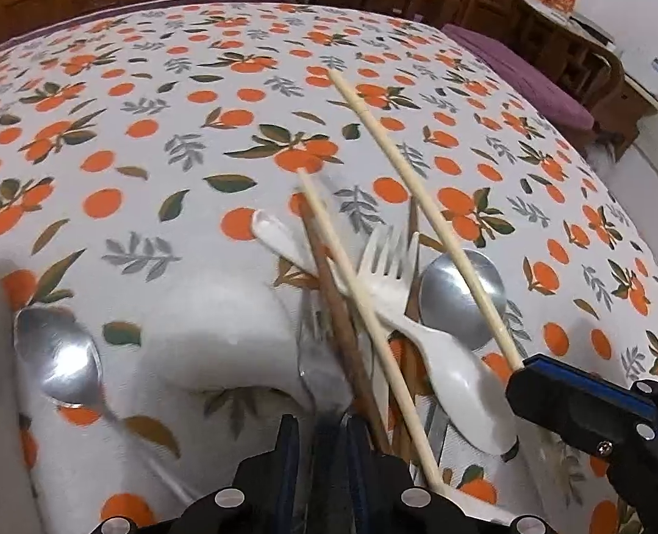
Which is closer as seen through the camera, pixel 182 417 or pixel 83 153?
pixel 182 417

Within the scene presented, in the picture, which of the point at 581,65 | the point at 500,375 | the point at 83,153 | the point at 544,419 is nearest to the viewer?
the point at 544,419

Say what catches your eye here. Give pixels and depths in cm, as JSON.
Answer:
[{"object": "dark brown chopstick", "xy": [341, 321], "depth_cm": 14.4}, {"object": "small steel spoon", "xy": [60, 358], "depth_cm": 11.0}, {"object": "white plastic fork", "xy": [389, 279], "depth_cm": 16.2}]

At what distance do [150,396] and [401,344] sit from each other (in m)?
0.102

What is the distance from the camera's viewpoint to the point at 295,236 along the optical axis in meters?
0.177

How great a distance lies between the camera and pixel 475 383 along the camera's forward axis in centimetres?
14.1

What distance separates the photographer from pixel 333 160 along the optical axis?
219 mm

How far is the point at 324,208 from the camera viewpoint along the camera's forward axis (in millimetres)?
191

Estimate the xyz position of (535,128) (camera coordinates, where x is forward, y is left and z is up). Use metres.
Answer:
(0.355, -0.226, 0.164)

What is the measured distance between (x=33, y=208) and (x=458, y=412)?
23.5cm

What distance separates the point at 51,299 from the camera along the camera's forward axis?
5.16 inches

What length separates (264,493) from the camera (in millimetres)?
76

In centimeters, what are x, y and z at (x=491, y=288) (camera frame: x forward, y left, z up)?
(15.3, -7.1, -0.8)

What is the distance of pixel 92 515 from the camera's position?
8.8 cm

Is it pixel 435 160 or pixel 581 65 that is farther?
pixel 581 65

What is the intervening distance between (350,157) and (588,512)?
0.239 metres

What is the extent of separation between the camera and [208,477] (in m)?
0.107

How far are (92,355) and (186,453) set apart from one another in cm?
5.3
